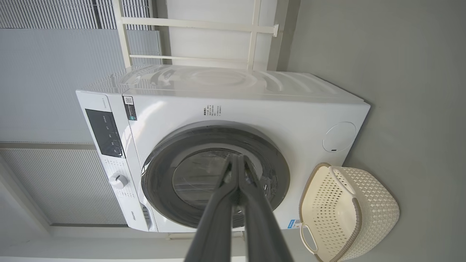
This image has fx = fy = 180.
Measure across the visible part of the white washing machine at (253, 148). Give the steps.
Physical size ≈ 73.7 cm
Edge pixels: (97, 148), (349, 148)
Apparent size = 349 - 97 = 252 px
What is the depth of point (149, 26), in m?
1.003
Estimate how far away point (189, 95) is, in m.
0.433
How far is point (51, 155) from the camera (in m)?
1.320
